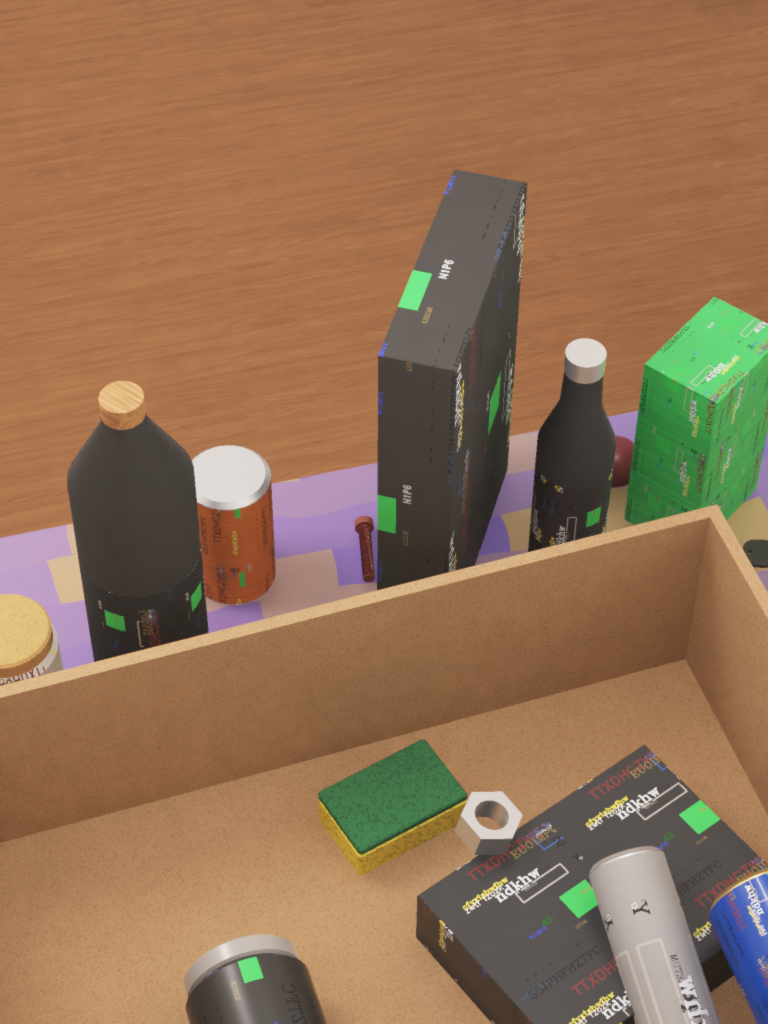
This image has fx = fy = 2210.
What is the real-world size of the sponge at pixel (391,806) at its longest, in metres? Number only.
0.10
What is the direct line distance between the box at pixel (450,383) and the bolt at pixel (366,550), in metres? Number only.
0.31
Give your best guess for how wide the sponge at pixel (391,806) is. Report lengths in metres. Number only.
0.07
